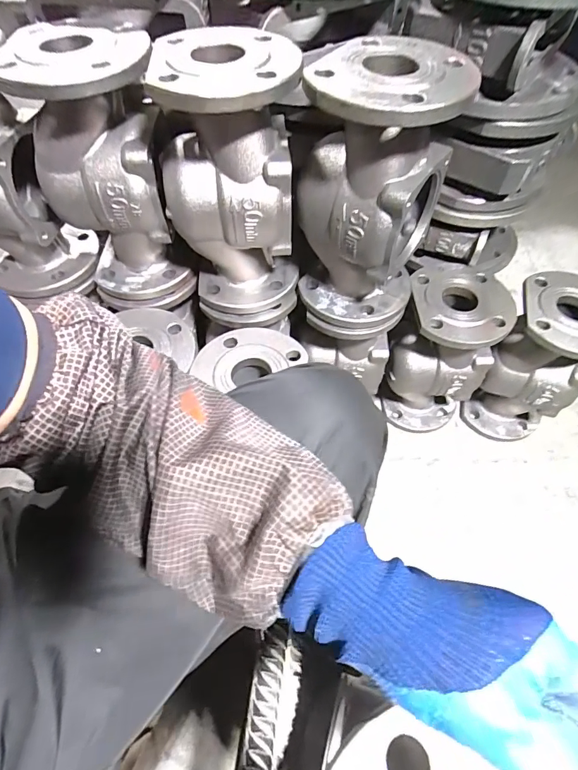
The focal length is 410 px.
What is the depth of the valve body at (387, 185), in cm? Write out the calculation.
Edges: (422, 39), (332, 291)
Real span ~ 30.9 cm
Span in pixels = sqrt((422 - 332)**2 + (291 - 39)**2) = 268 px
Distance from the camera = focal length * real span / span in pixels = 410 * 30.9 / 268 = 47.3 cm
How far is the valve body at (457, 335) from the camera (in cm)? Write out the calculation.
Edges: (465, 265), (413, 432)
Real span ~ 29.6 cm
Span in pixels = sqrt((465 - 413)**2 + (432 - 265)**2) = 175 px
Distance from the camera = focal length * real span / span in pixels = 410 * 29.6 / 175 = 69.3 cm
